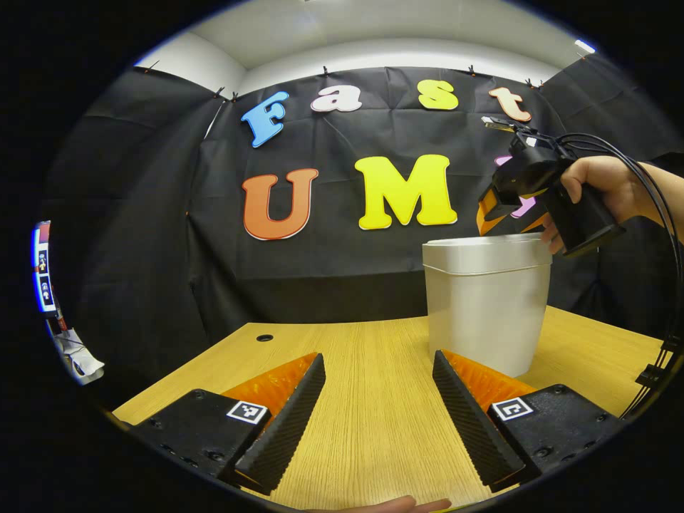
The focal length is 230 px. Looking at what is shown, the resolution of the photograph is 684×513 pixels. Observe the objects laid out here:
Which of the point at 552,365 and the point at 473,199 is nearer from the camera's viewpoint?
the point at 552,365

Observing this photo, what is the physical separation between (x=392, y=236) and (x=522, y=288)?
0.497 meters

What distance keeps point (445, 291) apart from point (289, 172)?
0.712 m

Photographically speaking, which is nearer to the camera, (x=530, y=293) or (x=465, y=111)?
(x=530, y=293)

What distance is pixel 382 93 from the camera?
0.719m

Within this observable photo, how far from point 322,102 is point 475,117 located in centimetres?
65.6

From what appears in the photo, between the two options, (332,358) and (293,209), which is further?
(293,209)

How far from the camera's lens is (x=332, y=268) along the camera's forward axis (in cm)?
71.4

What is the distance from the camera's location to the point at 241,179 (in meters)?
0.780

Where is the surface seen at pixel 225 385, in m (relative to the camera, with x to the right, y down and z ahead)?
(-0.233, 0.264, 0.322)

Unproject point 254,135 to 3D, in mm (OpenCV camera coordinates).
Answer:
(-399, -578, 790)

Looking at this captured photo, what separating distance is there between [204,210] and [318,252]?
0.502m

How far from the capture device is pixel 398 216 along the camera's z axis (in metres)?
0.701

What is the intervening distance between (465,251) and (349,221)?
0.513 m

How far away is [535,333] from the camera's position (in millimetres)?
229

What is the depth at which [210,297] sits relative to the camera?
75.9 cm

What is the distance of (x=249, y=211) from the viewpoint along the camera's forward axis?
0.763 metres

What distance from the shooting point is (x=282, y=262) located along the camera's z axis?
0.736 m

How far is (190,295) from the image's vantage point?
721 millimetres

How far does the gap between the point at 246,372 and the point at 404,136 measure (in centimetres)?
93.5

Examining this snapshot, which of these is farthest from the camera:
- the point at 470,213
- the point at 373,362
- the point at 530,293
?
the point at 470,213

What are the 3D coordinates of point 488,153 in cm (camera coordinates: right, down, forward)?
(55.4, -47.7, 67.7)

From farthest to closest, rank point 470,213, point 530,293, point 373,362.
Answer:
point 470,213
point 373,362
point 530,293
